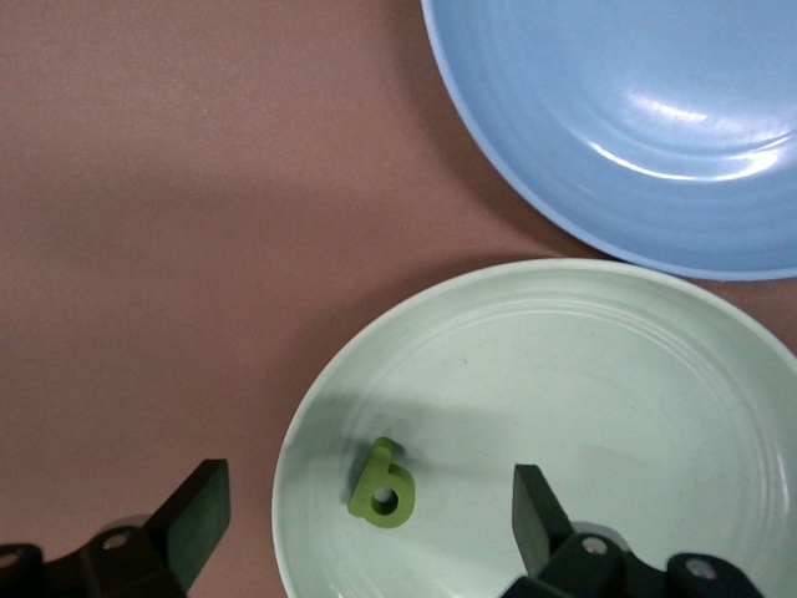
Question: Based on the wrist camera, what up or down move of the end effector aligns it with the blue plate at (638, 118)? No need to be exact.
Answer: 12 cm up in the tool frame.

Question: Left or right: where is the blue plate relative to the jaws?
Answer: Hmm, right.

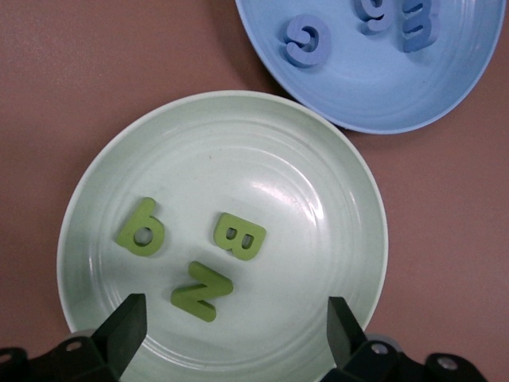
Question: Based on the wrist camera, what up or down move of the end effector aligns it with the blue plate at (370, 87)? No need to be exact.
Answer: 13 cm up in the tool frame.

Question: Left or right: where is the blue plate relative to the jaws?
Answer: Hmm, right.

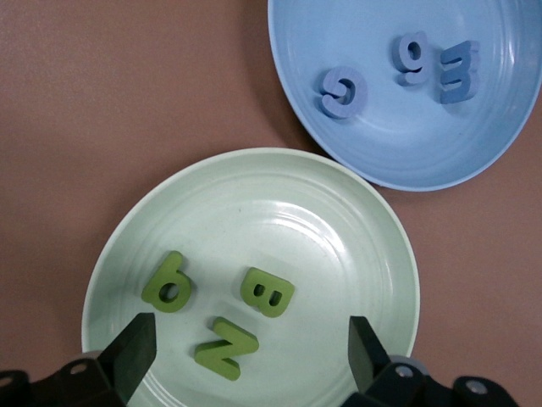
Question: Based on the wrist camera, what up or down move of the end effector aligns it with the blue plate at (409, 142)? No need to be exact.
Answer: 10 cm up in the tool frame.

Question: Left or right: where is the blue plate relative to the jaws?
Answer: Hmm, right.

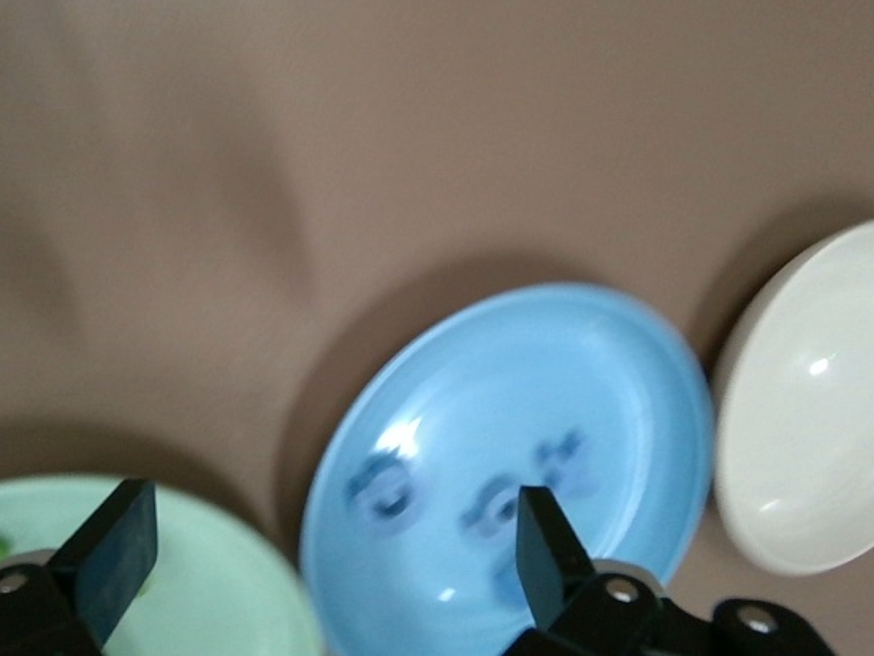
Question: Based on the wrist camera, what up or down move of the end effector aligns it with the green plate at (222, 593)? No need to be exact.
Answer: 7 cm down in the tool frame.

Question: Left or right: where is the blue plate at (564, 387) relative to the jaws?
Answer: Hmm, right.

